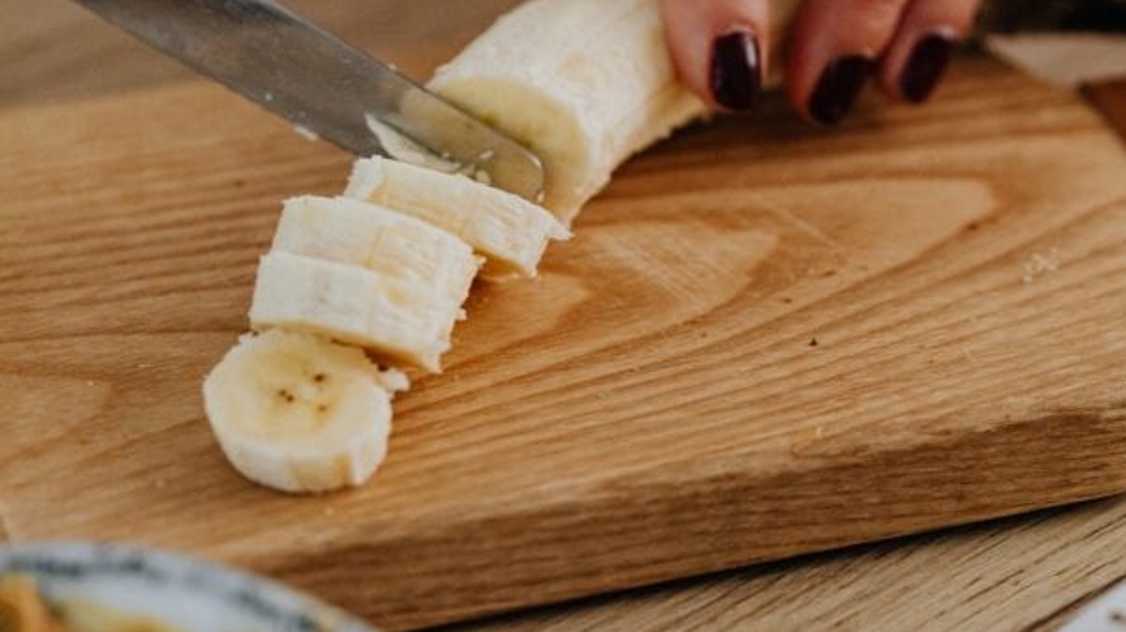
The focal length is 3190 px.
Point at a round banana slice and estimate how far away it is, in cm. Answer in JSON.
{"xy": [302, 410], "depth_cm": 50.5}
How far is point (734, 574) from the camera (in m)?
0.516
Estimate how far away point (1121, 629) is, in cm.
45.2
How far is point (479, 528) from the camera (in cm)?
49.8
